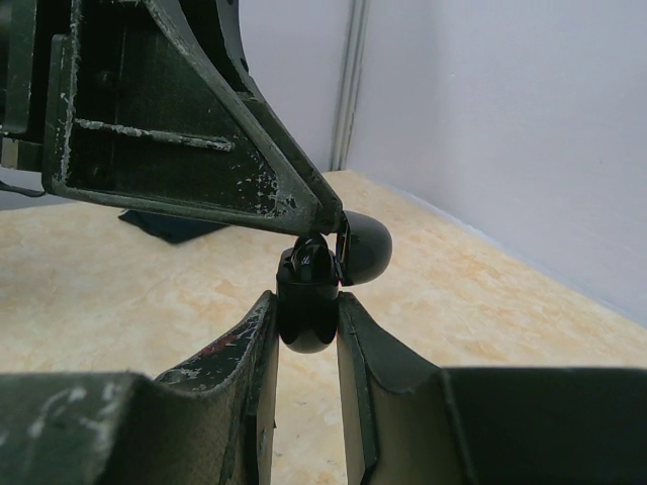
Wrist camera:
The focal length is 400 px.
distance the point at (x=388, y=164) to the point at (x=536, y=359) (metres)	0.55
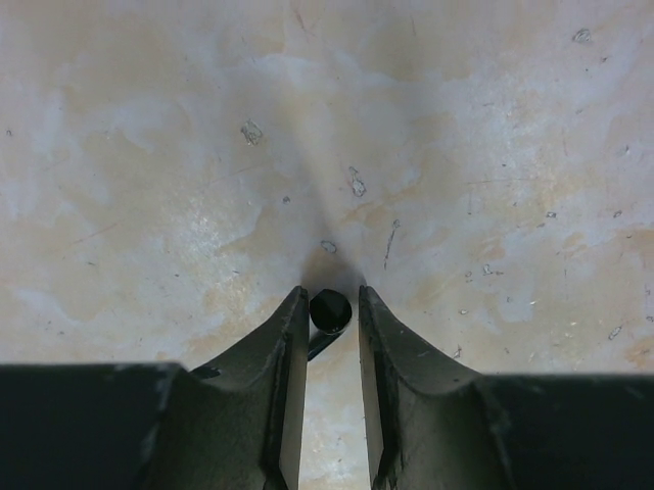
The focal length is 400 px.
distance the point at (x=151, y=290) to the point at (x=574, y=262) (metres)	0.16
